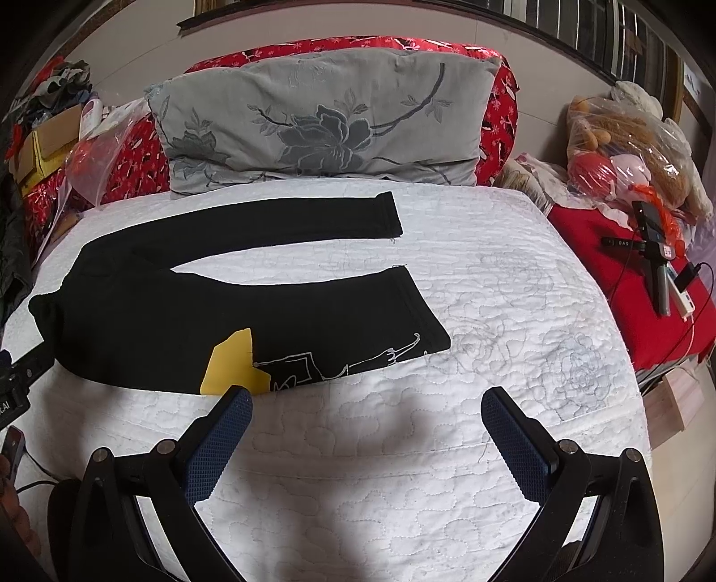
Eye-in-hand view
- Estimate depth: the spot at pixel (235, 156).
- 16.8 inches
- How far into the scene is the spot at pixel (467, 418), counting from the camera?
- 7.6 inches
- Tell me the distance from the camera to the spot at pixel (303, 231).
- 12.9 inches
